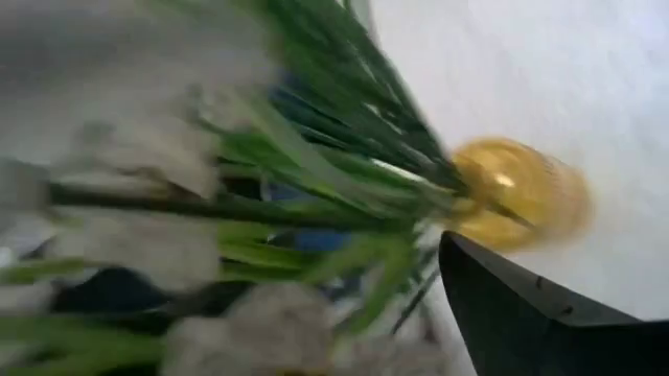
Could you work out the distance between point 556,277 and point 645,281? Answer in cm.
Approximately 4.7 cm.
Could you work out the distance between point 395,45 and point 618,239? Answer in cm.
Approximately 26.1 cm.
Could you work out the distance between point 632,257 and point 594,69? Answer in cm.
Approximately 12.6 cm.
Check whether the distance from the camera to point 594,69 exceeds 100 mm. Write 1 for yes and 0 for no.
1
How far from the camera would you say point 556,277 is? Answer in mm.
Approximately 236 mm.
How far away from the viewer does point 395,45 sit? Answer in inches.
Approximately 14.0 in.
